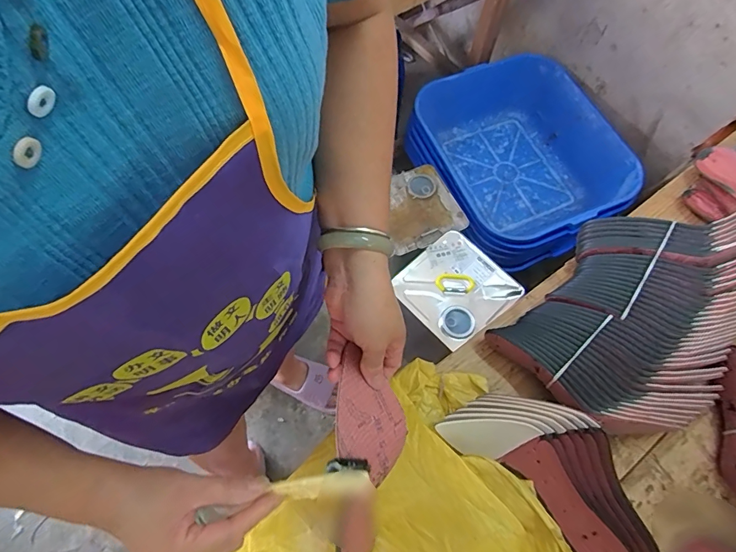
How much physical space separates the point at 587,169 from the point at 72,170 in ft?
4.70

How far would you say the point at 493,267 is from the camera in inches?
39.51

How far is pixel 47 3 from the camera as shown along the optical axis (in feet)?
0.43

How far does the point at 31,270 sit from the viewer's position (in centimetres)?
15.8

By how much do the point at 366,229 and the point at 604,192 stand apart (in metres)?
1.18

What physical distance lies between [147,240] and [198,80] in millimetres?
64

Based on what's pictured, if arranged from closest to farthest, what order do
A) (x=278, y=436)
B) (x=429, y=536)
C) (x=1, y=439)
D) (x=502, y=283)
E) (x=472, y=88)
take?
1. (x=1, y=439)
2. (x=429, y=536)
3. (x=502, y=283)
4. (x=278, y=436)
5. (x=472, y=88)

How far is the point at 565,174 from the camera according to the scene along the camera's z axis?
135.2cm

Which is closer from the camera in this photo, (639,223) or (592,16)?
(639,223)

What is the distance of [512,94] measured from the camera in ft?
4.68

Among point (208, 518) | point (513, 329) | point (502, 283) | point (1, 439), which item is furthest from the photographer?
point (502, 283)

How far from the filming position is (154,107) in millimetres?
161

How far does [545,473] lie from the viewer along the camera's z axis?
18.68 inches

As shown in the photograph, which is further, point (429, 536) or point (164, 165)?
point (429, 536)

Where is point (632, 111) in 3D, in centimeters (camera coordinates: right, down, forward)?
(78.8, -49.2, 125.9)

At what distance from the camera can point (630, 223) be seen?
0.59 m

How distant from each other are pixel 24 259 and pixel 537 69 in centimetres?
156.5

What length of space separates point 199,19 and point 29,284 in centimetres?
11.7

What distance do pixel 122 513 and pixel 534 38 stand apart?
5.319 feet

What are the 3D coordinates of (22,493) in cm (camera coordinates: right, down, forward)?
(-24.1, 15.2, 29.5)

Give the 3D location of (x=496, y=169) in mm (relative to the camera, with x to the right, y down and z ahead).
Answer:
(420, -348, 1382)

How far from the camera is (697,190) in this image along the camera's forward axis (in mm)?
674

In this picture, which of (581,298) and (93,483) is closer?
(93,483)
